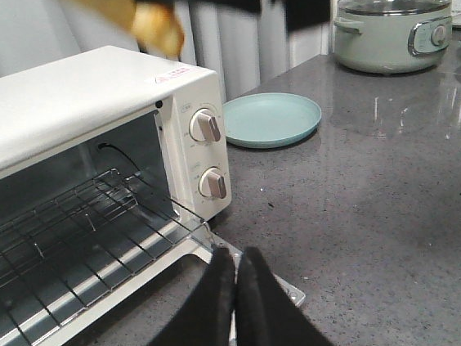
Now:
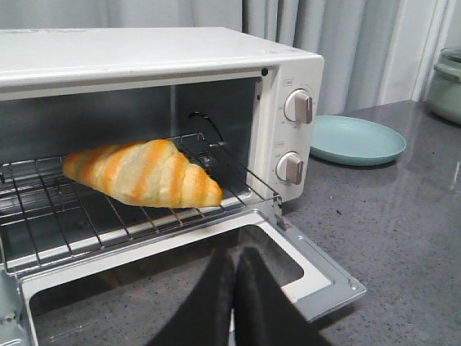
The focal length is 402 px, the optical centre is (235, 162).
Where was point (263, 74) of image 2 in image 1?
[159, 107]
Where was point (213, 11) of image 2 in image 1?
[95, 23]
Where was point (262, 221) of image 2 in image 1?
[197, 246]
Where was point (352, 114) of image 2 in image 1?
[267, 86]
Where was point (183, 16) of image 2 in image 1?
[64, 39]
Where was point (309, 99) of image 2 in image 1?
[212, 119]
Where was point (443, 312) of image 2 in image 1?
[378, 287]
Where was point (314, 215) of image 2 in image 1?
[249, 215]
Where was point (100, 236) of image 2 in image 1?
[34, 318]
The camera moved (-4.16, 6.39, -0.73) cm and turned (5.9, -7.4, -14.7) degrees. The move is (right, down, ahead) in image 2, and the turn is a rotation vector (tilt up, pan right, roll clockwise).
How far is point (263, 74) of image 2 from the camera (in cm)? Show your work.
Match in image 1: (159, 107)
Lens distortion: small
Without the rotation = (159, 107) rotated by (-5.9, 7.4, 14.7) degrees = (223, 138)
Parallax in y = 138 − 74 = 64 px
Pixels from centre = 138 − 162 = -24 px
Depth = (focal length × move down − pixels from centre × move ahead) / parallax = (402 × 6.39 − (-24) × (-0.73)) / 64 = (2568.78 − 17.52) / 64 = 2551.26 / 64 = 39.9 cm
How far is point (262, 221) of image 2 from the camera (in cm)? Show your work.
Match in image 1: (197, 246)
Lens distortion: small
Without the rotation = (197, 246) rotated by (-5.9, 7.4, 14.7) degrees = (222, 283)
Parallax in y = 283 − 221 = 62 px
Pixels from centre = 283 − 162 = 121 px
Depth = (focal length × move down − pixels from centre × move ahead) / parallax = (402 × 6.39 − 121 × (-0.73)) / 62 = (2568.78 − (-88.33)) / 62 = 2657.11 / 62 = 42.9 cm
